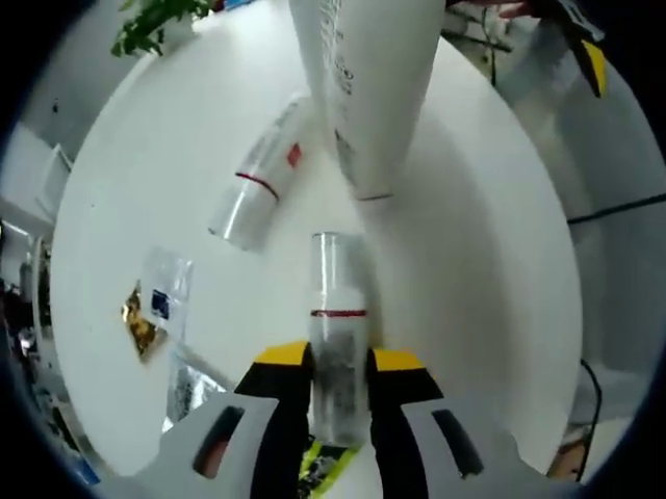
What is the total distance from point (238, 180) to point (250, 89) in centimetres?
15.3

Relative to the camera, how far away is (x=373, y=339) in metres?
0.126

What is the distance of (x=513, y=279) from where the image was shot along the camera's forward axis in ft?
0.404

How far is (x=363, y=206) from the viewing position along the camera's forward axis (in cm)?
14.4

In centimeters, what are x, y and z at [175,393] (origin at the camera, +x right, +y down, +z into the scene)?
(-14.2, 12.6, 12.2)

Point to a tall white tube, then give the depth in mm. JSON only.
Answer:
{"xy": [369, 83], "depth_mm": 43}

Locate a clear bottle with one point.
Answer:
(336,286)

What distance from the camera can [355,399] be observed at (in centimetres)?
8.9

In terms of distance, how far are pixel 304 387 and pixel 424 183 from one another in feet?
0.470

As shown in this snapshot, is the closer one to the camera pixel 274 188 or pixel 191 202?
pixel 274 188

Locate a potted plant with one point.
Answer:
[155,22]

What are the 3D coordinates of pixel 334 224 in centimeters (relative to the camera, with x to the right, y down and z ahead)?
(-0.2, -1.6, 14.3)

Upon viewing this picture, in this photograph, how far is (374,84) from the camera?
0.043m

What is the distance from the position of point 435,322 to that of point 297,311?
87mm

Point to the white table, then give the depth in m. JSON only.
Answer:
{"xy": [488, 271], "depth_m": 0.127}

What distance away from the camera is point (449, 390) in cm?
11.3

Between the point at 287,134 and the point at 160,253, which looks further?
the point at 160,253

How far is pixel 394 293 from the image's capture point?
0.131m

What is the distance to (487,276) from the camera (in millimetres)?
126

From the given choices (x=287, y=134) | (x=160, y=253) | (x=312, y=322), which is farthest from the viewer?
(x=160, y=253)

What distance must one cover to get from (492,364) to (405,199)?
13.5 cm
